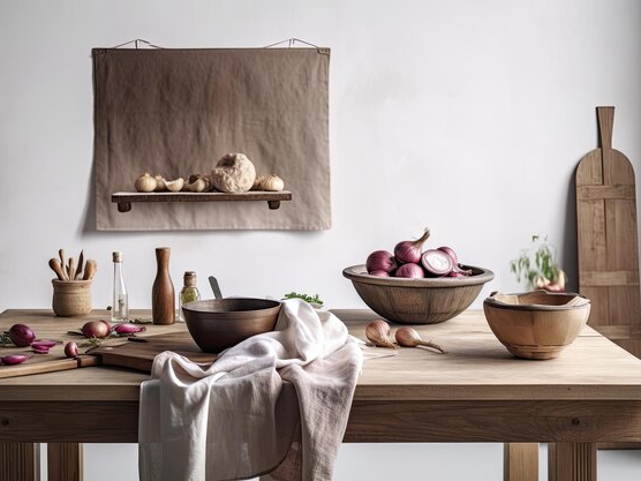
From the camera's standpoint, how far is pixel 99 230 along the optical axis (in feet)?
14.1

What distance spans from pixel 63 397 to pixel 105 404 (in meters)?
0.09

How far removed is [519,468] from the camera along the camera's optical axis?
9.02 feet

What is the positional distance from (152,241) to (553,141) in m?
2.09

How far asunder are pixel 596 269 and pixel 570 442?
2587 millimetres

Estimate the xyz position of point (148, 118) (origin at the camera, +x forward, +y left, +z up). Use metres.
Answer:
(4.29, 0.86, 0.61)

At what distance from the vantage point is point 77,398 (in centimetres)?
182

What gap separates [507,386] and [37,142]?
10.3 ft

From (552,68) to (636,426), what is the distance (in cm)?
276

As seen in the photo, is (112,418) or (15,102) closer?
(112,418)

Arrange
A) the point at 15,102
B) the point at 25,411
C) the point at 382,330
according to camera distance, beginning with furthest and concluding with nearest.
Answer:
the point at 15,102 > the point at 382,330 > the point at 25,411

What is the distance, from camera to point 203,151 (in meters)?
4.29

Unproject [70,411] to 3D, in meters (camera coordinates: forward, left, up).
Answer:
(1.84, 0.54, -0.37)

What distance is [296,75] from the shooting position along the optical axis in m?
4.28

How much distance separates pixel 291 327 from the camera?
2019 millimetres

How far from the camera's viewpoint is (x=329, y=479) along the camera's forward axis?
1.78 meters

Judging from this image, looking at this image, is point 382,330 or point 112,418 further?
point 382,330

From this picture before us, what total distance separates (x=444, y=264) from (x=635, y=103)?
7.60 feet

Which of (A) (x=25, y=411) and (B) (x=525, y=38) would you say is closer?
(A) (x=25, y=411)

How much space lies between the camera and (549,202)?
14.3ft

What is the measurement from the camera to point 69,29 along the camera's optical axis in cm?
423

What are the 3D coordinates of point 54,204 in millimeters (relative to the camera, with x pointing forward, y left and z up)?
(4293, 1334, 179)

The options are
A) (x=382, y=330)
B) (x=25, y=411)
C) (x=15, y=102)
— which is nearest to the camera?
(x=25, y=411)
